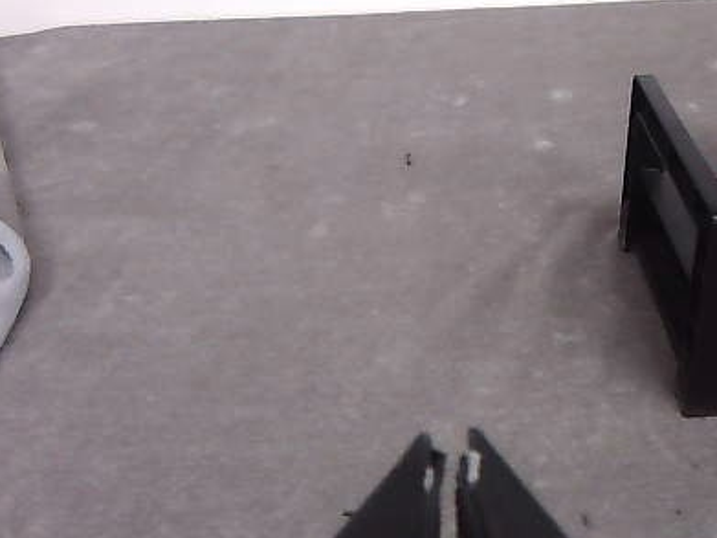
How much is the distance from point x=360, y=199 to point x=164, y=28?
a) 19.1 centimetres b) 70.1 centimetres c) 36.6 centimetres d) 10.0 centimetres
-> c
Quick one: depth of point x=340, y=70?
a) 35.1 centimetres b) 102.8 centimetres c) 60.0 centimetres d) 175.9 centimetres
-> c
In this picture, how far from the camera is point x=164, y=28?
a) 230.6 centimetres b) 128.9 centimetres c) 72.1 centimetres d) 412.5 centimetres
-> c
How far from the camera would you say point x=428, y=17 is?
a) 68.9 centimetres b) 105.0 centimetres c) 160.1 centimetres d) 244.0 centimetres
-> a
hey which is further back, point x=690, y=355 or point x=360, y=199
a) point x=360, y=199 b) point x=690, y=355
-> a
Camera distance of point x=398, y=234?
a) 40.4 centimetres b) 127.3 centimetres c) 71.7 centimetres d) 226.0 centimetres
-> a
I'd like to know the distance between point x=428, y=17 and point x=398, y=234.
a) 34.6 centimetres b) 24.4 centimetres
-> a
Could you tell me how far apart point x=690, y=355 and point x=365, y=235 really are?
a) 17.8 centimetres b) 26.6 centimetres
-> a
